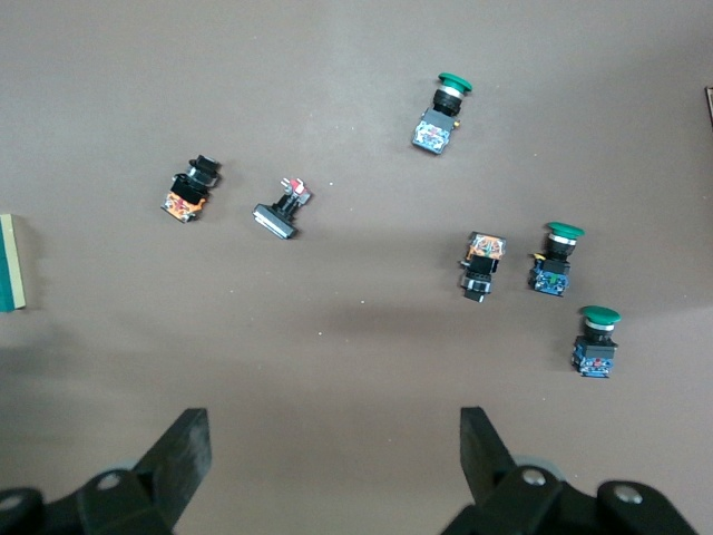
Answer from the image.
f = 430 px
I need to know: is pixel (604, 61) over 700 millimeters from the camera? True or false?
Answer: false
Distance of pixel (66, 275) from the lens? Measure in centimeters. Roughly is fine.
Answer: ~55 centimeters
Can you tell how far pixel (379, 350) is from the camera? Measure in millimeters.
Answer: ~540 millimeters
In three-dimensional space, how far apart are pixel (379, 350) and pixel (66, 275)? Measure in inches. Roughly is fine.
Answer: ~16 inches
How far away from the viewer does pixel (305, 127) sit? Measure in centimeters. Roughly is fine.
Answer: ~49 centimeters
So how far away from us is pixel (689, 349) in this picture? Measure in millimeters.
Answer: ~510 millimeters
